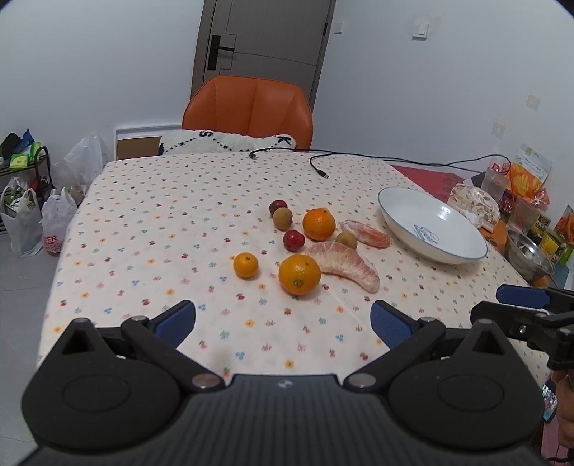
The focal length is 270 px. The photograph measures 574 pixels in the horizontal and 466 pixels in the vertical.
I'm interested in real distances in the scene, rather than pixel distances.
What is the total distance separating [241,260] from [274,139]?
73.6cm

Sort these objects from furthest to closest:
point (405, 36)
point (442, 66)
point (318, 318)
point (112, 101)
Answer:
point (112, 101) → point (405, 36) → point (442, 66) → point (318, 318)

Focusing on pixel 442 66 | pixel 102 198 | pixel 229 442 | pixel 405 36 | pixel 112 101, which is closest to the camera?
pixel 229 442

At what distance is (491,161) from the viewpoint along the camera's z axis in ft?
2.520

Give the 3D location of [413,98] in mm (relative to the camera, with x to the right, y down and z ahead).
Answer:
(619, -681, 1045)

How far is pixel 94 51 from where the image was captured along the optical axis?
3.155 ft

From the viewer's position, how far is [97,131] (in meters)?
1.272

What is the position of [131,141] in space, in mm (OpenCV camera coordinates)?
(-938, -603, 1359)

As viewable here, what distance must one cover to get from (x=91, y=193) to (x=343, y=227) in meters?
0.394

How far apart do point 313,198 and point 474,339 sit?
38.3cm

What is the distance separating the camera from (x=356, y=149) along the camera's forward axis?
4.882 ft

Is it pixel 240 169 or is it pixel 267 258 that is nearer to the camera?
pixel 267 258

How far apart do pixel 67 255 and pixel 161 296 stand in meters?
0.138

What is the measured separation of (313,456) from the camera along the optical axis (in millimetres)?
37

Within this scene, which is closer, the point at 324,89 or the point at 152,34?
the point at 152,34

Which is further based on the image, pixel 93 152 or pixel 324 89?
pixel 324 89

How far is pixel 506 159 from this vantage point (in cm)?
70.6

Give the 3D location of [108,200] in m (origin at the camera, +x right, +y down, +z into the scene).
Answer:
(-0.262, -0.057, 0.331)

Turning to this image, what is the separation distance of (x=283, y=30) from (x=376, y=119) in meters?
0.895

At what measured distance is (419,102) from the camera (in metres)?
1.024

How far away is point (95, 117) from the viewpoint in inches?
47.97

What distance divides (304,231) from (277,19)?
1.731 metres

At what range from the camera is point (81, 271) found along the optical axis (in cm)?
21.9
